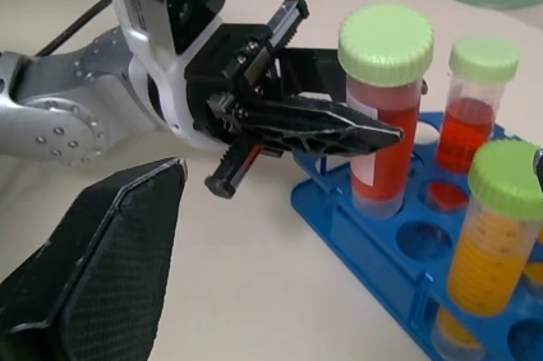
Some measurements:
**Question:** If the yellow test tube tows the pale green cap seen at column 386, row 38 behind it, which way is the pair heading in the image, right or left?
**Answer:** right

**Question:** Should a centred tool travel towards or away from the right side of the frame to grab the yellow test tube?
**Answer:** towards

